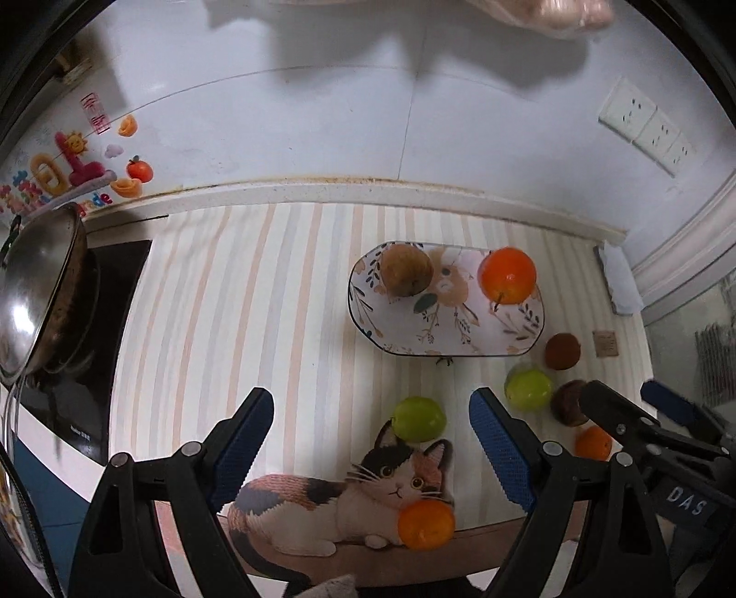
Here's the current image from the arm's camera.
depth to the spot at pixel column 549, row 464 (meters) ... 0.061
depth to the spot at pixel column 190, row 359 (meters) ... 0.312
depth to the spot at pixel column 325, row 76 (meters) ... 0.228
depth to the spot at pixel column 303, row 373 (meters) ... 0.318
depth to the spot at pixel column 229, row 479 (meters) ... 0.068
depth to the spot at pixel column 568, row 110 (meters) ... 0.221
